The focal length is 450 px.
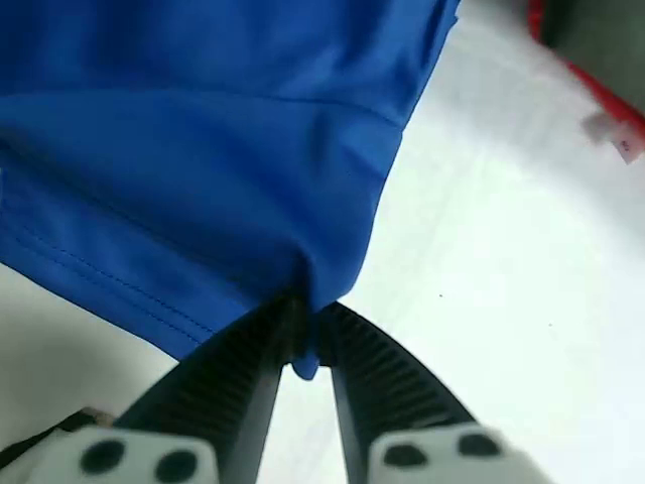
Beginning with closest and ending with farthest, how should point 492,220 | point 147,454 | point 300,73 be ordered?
point 147,454 < point 300,73 < point 492,220

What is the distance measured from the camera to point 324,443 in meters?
0.206

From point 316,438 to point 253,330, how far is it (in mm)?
112

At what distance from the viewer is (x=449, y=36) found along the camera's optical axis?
6.75 inches

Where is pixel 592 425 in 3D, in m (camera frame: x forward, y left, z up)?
(0.220, -0.125, -0.088)

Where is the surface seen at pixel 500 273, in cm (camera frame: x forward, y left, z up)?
(19.6, -7.2, -1.4)

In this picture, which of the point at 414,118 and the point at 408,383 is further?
the point at 414,118

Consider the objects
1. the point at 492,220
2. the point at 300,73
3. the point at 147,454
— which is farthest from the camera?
the point at 492,220

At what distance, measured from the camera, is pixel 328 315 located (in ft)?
0.412

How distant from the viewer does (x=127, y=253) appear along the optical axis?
16.7 cm

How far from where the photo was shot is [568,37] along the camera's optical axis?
0.437ft

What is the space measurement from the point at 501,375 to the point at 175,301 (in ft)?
0.478

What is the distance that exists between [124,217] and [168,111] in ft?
0.135

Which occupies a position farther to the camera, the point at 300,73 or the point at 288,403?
the point at 288,403

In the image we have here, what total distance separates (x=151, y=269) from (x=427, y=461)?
0.129 metres

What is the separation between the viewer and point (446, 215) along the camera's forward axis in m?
0.188

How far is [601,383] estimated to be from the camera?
216 mm

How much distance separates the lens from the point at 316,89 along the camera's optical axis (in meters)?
0.163

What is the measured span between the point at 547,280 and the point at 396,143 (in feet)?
0.304

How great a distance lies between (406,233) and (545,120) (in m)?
0.071

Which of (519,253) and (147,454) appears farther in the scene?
(519,253)

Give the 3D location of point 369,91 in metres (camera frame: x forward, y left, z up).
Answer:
(0.165, -0.013, 0.055)

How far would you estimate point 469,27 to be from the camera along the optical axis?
0.172 m
